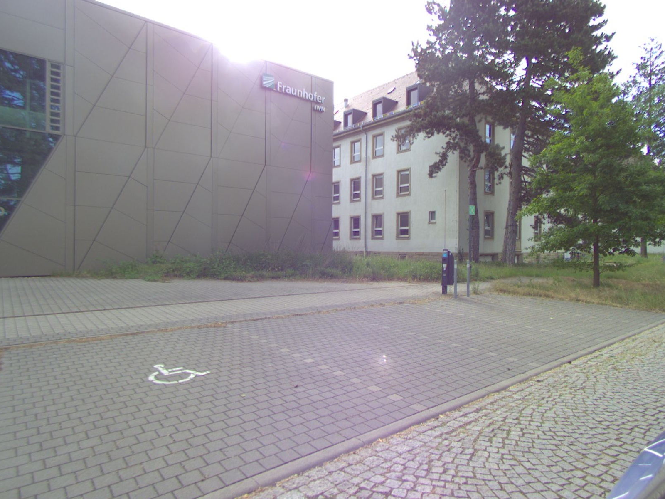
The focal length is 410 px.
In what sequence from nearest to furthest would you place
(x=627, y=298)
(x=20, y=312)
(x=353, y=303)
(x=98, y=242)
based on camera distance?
1. (x=20, y=312)
2. (x=353, y=303)
3. (x=627, y=298)
4. (x=98, y=242)

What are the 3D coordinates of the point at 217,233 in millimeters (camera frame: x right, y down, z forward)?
(-5144, -666, 18310)

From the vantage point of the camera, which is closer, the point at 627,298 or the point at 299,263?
the point at 627,298

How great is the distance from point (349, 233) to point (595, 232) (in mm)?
25857

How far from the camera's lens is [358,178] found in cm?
3849

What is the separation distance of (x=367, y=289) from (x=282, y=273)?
407 cm

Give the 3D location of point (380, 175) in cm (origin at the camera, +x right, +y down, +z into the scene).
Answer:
(450, -655, 3816)

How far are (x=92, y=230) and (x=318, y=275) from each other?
866 centimetres

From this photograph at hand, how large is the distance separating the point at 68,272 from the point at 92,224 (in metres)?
1.92

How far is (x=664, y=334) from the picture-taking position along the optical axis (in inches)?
302

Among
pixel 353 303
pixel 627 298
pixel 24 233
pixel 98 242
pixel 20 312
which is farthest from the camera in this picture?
pixel 98 242

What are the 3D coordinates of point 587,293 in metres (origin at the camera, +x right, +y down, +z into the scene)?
(7.64, 1.26, 12.52)

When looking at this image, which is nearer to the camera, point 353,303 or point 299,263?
point 353,303

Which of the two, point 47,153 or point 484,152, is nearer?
point 47,153

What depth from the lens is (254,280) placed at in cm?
1442

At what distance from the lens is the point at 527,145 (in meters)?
30.4

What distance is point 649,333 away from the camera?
310 inches

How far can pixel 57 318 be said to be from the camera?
7.62 metres

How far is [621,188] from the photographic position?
1405 cm

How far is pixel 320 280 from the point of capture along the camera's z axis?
15.3 metres

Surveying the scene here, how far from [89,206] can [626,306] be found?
1760 centimetres

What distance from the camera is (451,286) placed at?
48.0 ft

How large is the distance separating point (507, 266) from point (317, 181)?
1134cm
